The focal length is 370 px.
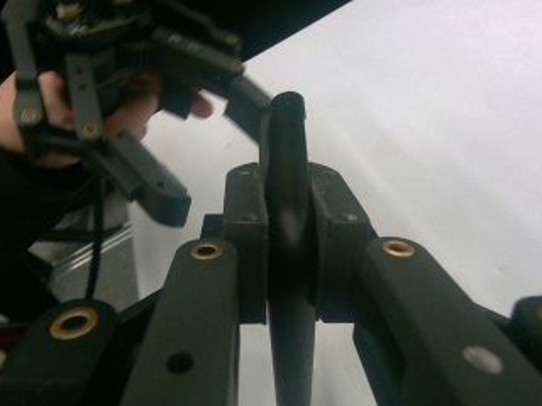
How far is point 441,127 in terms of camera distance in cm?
31.7

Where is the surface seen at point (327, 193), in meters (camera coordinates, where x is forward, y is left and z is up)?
(0.096, -0.015, 0.002)

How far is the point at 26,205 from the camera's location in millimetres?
248

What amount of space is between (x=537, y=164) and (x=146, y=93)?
0.875ft

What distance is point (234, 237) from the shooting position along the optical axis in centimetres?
8.2

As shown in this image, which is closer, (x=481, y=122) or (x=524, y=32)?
(x=481, y=122)

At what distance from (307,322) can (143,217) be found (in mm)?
323

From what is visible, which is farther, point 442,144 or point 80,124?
point 442,144

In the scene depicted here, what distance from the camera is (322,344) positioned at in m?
0.240

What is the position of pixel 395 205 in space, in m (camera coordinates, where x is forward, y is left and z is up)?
(0.285, -0.095, -0.002)

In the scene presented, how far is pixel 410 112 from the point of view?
0.341 metres

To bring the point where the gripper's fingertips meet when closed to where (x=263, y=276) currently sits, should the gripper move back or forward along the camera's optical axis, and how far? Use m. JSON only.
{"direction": "back", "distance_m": 0.028}

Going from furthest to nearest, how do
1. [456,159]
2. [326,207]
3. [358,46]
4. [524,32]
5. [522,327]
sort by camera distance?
1. [358,46]
2. [524,32]
3. [456,159]
4. [326,207]
5. [522,327]

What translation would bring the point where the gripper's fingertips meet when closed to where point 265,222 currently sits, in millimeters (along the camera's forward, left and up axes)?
(-30, 5, 2)

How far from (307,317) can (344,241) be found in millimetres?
26

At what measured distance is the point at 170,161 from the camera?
0.424 metres

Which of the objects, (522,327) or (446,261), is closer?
(522,327)

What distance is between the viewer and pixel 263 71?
476 mm

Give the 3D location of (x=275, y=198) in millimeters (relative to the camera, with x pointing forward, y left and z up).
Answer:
(95, -1, 1)

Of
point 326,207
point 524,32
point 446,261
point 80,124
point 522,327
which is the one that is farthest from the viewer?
point 524,32

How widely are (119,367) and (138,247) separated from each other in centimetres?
31.8

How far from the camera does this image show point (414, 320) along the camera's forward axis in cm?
5.8

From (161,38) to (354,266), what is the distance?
0.153 metres

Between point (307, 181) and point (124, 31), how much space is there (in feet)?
0.437

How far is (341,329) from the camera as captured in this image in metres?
0.242

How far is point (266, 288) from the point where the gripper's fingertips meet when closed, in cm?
2.9

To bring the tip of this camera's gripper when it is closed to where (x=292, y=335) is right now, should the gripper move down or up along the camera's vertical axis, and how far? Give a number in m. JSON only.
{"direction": "down", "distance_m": 0.029}
